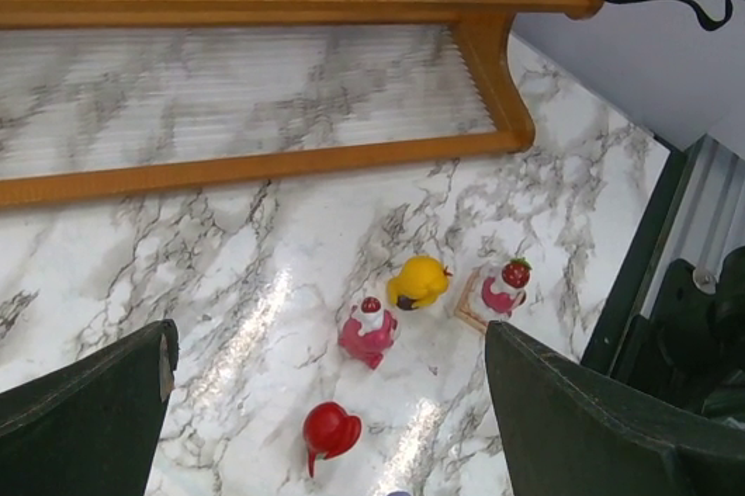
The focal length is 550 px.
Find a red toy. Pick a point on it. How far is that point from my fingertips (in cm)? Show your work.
Where the fingertips would meet: at (328, 334), depth ≈ 14.9 cm
Red toy: at (331, 430), depth ≈ 35.6 cm
Ahead = object depth - fingertip depth = 35.6 - 14.9 = 20.7 cm
Right of the fingertips ≈ -0.7 cm
Down from the fingertips ≈ 8.8 cm
Distance = √(ahead² + right² + down²) = √(20.7² + (-0.7)² + 8.8²) = 22.5 cm
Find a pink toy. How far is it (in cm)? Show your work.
Pixel: (368, 332)
Edge pixels: (349, 317), (391, 345)
Apparent size = √((391 - 349)² + (345 - 317)²) = 50 px
Physical size ≈ 3.7 cm
Depth = focal length × physical size / apparent size = 550 × 3.7 / 50 = 40.7 cm
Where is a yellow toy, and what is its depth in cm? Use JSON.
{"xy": [422, 280], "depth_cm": 41.7}
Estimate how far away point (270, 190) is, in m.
0.472
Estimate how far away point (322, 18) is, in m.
0.564
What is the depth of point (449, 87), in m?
0.583
